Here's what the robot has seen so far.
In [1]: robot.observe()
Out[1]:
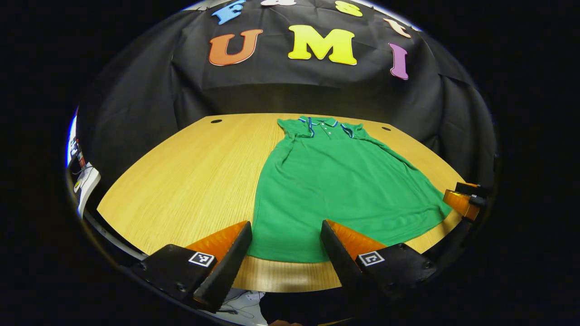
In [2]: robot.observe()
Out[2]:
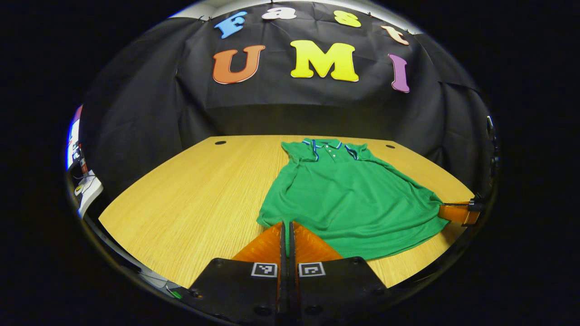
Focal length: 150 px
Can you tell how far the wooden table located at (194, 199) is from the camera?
~9.5 inches
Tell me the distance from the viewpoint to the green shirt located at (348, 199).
~9.5 inches
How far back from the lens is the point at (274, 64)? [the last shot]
~21.9 inches
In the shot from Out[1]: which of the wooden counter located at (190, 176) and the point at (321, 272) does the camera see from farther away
the wooden counter located at (190, 176)
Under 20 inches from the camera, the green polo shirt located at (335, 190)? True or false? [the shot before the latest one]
true
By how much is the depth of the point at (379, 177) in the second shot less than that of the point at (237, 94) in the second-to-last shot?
11.9 inches
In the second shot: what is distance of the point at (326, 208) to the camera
~9.1 inches
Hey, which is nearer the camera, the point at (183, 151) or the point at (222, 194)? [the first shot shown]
the point at (222, 194)
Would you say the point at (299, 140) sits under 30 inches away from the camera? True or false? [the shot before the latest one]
true
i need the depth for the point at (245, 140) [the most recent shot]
~24.3 inches
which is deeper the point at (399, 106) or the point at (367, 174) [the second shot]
the point at (399, 106)
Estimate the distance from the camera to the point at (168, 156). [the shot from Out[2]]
~24.6 inches
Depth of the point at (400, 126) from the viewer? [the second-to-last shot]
~24.9 inches
